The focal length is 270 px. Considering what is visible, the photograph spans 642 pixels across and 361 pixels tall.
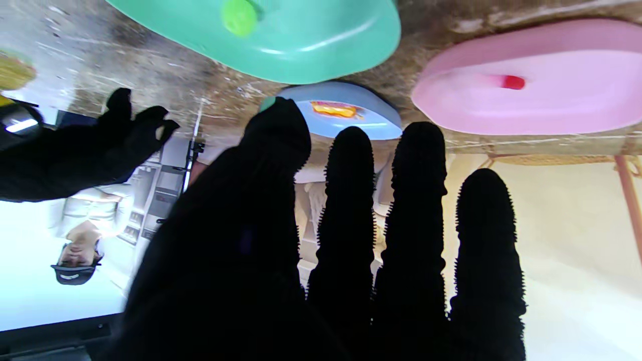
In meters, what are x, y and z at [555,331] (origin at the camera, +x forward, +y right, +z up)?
(0.359, 0.307, -0.196)

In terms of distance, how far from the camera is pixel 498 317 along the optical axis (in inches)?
3.40

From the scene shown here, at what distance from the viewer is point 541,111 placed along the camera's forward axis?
21.7 centimetres

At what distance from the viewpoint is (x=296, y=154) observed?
0.279ft

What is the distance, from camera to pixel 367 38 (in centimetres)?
14.9

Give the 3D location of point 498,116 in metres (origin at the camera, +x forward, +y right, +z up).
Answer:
(0.238, 0.152, 0.059)

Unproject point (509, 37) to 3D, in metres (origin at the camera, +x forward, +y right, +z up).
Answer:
(0.137, 0.093, 0.074)

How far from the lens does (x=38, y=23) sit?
22.2cm

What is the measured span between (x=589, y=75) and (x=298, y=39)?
17.8cm

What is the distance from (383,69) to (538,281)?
1.240ft

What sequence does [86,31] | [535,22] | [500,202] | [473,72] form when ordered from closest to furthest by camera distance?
1. [500,202]
2. [535,22]
3. [473,72]
4. [86,31]

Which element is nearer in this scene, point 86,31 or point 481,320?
point 481,320

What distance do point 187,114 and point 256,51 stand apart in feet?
1.148

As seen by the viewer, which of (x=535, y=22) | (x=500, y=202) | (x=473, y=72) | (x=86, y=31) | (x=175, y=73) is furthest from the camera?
(x=175, y=73)

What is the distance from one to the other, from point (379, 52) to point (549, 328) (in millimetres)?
435

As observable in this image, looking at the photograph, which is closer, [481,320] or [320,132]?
[481,320]

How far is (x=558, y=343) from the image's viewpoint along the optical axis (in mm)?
355

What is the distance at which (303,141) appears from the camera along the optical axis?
0.291ft

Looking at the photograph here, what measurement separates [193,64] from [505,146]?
409mm

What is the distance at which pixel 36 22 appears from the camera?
0.221 m

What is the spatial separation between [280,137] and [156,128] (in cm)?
20.6

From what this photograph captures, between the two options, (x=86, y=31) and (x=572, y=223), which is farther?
(x=572, y=223)

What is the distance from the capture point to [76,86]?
40.0cm
